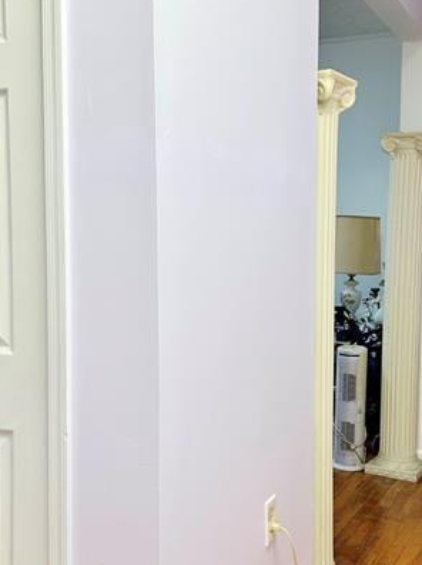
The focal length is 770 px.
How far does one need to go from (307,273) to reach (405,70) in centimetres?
219

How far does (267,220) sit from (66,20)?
752 millimetres

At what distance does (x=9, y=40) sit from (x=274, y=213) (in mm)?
822

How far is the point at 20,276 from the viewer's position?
5.62 ft

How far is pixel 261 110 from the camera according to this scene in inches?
79.5

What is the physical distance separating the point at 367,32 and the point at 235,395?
3.72 meters

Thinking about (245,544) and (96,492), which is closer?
(96,492)

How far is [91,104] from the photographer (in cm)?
159

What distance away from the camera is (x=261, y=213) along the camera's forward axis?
6.67ft

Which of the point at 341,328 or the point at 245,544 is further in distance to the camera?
the point at 341,328

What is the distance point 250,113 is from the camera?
1.95 metres

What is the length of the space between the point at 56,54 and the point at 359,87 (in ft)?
12.4

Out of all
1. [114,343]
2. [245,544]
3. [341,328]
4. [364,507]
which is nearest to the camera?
[114,343]

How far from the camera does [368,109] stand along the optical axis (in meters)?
5.07

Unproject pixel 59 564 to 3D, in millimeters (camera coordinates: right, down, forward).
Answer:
(-327, 607, 1678)

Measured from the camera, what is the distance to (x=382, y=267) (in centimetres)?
501

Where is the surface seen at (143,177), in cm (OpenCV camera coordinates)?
(-14, -21, 155)

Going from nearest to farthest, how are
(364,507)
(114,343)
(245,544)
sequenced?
(114,343), (245,544), (364,507)

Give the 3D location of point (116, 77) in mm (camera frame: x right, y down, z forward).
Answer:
(-191, -414, 1562)

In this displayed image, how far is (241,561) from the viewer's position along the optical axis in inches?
77.9

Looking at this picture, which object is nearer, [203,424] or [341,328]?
[203,424]

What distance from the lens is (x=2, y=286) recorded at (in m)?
1.74

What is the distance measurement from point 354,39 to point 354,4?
77 cm
